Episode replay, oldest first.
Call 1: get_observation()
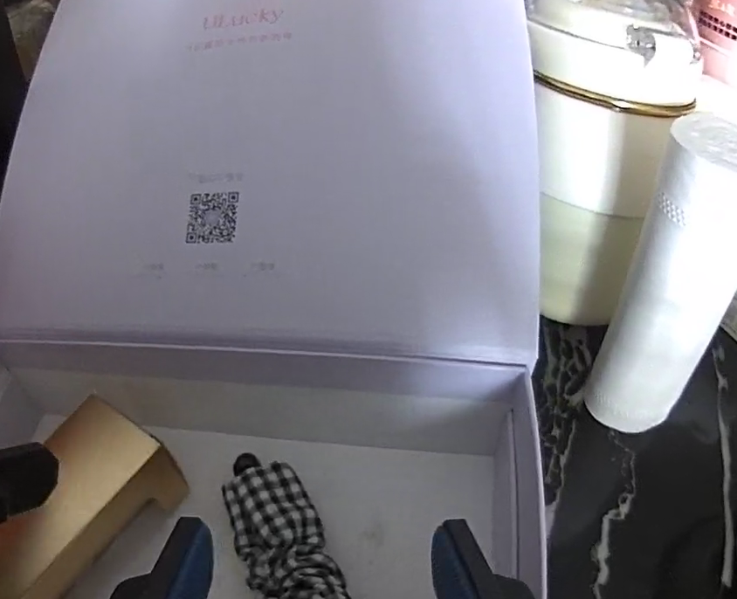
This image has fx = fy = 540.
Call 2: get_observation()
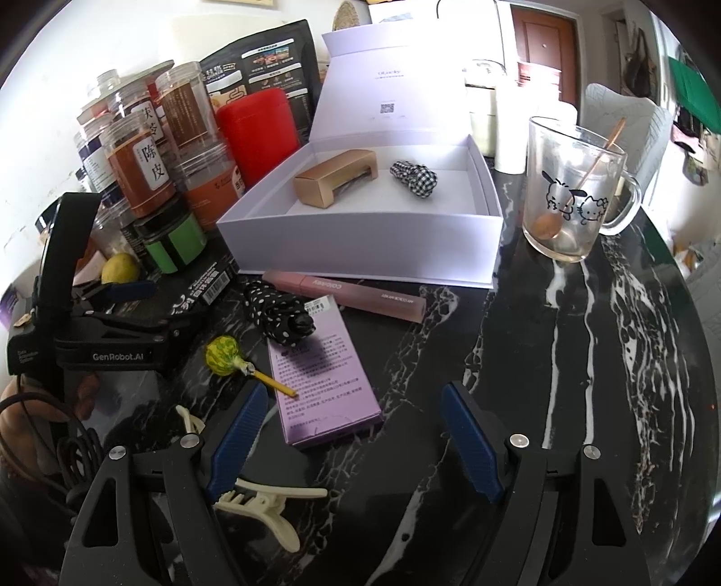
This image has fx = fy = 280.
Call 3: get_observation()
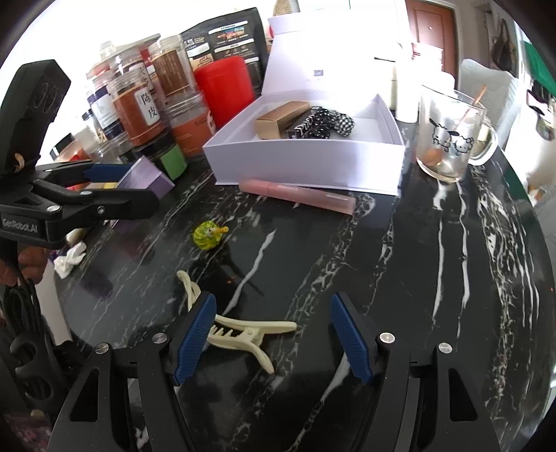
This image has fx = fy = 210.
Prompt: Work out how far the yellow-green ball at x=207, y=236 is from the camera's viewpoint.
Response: About 183 millimetres

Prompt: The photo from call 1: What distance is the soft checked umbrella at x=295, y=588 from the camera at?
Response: About 143 millimetres

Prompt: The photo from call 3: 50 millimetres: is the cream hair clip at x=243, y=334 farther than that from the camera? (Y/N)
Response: Y

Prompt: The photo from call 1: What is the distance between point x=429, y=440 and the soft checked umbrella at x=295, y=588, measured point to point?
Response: About 78 millimetres

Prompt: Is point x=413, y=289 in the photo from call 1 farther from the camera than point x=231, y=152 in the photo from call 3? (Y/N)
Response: N

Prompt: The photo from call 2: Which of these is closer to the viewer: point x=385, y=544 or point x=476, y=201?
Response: Point x=385, y=544

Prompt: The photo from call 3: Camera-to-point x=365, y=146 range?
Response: About 171 millimetres

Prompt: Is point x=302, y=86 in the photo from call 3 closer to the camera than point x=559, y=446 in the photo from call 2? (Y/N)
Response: N

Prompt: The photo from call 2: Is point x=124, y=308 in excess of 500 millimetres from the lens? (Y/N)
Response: N

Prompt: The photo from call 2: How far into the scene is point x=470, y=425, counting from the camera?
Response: About 83 millimetres

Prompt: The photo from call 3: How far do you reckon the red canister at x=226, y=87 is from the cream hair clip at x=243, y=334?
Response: About 365 millimetres

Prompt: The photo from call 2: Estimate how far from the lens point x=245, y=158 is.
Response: About 300 millimetres

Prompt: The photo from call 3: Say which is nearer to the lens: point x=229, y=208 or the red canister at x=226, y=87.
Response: Point x=229, y=208

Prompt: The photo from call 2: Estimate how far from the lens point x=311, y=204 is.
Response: About 300 millimetres

